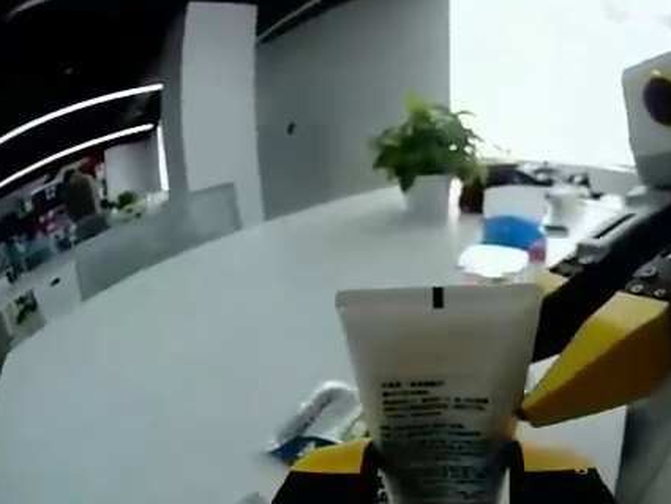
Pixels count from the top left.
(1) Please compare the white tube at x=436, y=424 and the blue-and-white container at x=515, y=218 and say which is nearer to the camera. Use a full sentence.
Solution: Looking at the white tube at x=436, y=424 and the blue-and-white container at x=515, y=218, what sits nearer the lens is the white tube.
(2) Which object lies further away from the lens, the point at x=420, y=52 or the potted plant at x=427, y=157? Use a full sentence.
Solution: Comparing the point at x=420, y=52 with the potted plant at x=427, y=157, the object at greater depth is the point at x=420, y=52.
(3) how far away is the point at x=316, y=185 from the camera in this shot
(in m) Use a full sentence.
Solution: In this image, the depth of the point at x=316, y=185 is roughly 3.13m.
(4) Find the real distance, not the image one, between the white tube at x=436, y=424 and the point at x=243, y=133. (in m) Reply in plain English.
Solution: Straight-line distance, the white tube at x=436, y=424 to the point at x=243, y=133: 2.95m.
